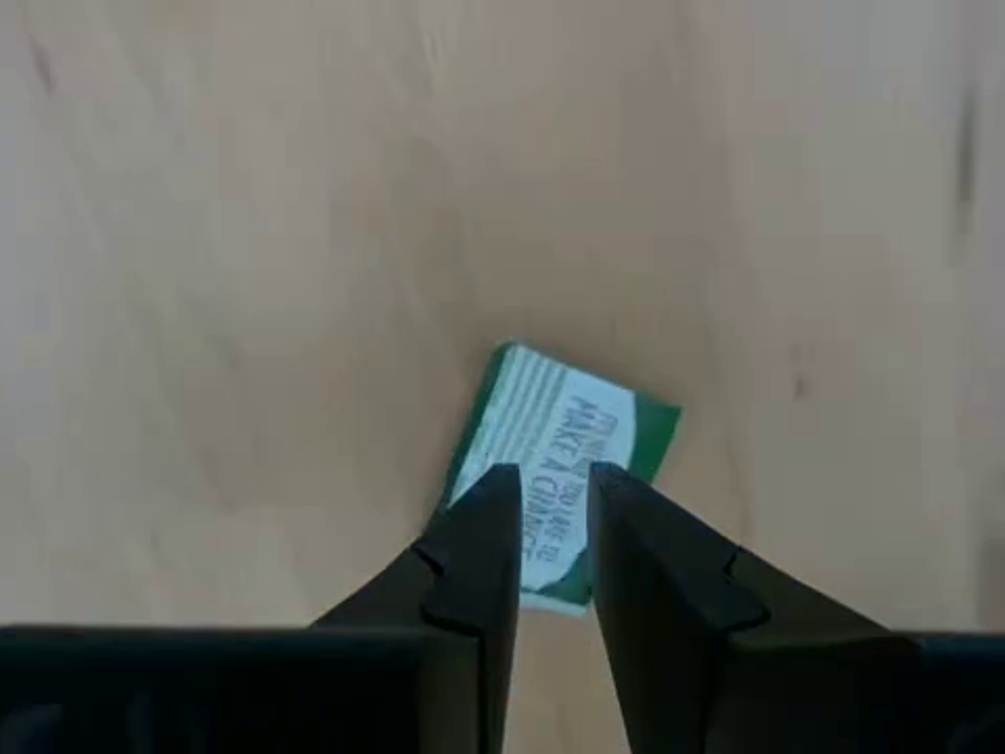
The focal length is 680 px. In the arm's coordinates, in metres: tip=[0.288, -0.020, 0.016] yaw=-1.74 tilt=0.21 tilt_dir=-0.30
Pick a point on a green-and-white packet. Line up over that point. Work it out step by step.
Green-and-white packet: pixel (553, 466)
Where the gripper would land: (545, 476)
Error right in the picture ≈ 0.002 m
Error up in the picture ≈ 0.002 m
Picture right, in the arm's axes = (cos(yaw), sin(yaw)) = (cos(-1.74), sin(-1.74)) = (-0.168, -0.986)
Picture up, in the arm's axes = (-sin(yaw), cos(yaw)) = (0.986, -0.168)
Move = error right × picture right + error up × picture up = 0.002 × (-0.168, -0.986) + 0.002 × (0.986, -0.168) = (0.002, -0.002) m
Target = tip + move = (0.288, -0.020) + (0.002, -0.002) = (0.290, -0.022) m
Length of the move = √(0.002² + (-0.002)²) = 0.003 m
Lined up before the move (within 0.02 m)? 0.003 < 0.02, so yes
